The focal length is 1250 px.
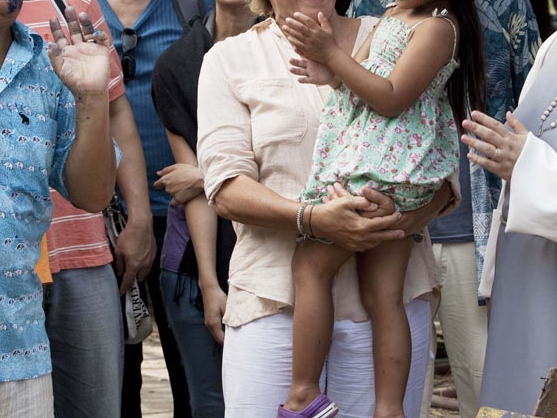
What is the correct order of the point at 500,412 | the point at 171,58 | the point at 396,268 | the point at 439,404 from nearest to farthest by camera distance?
1. the point at 500,412
2. the point at 396,268
3. the point at 171,58
4. the point at 439,404

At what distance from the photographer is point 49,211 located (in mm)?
3014

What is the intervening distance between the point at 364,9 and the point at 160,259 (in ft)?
3.54

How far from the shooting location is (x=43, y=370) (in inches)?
116

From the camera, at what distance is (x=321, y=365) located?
3.23 m

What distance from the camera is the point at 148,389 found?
23.6ft

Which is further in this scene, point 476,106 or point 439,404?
point 439,404

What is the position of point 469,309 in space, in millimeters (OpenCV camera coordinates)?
(619, 325, 4036)

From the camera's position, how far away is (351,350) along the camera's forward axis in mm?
3308

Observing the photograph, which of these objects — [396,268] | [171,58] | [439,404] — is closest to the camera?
[396,268]

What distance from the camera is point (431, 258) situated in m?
3.49

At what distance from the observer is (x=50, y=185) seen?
3156 millimetres

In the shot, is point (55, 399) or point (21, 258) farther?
point (55, 399)

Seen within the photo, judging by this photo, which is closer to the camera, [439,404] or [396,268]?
[396,268]

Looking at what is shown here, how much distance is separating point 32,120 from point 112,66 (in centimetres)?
88

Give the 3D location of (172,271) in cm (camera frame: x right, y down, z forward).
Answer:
(-34, 20, 397)

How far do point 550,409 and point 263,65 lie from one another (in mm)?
1216

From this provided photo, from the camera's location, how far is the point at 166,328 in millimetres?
4372

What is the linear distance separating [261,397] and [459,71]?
1025 mm

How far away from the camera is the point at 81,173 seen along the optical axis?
3.04 meters

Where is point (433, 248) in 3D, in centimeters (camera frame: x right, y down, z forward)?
(51, 13, 406)

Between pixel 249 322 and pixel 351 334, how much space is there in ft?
0.89

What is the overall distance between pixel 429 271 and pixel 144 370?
14.9ft
